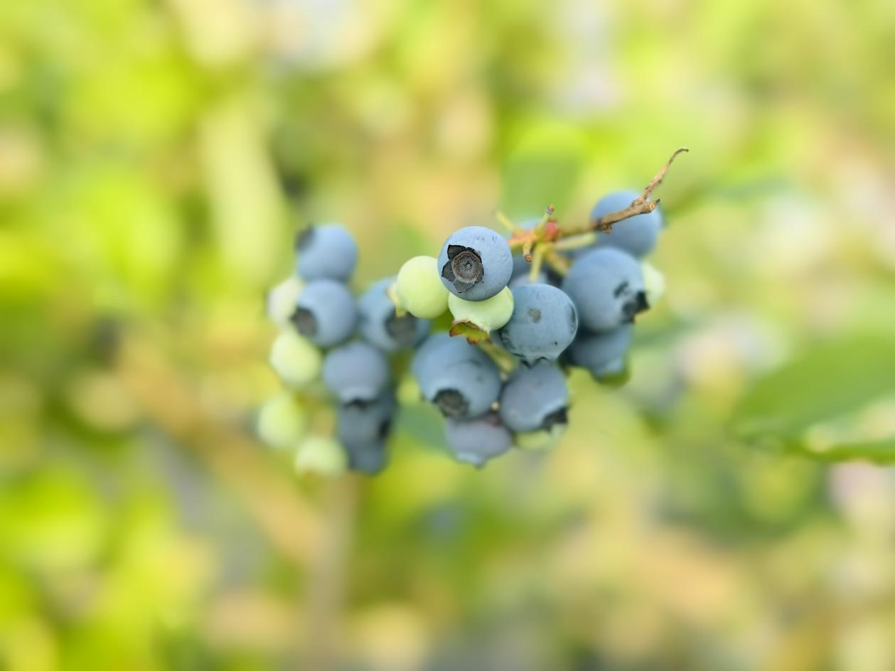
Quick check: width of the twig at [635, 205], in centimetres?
around 0.2 centimetres
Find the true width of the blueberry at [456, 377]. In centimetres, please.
around 1.6 centimetres
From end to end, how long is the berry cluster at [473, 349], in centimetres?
around 7.5 centimetres
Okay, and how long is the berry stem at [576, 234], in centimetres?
around 3.4 centimetres
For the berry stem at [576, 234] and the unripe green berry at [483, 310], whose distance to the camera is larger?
the berry stem
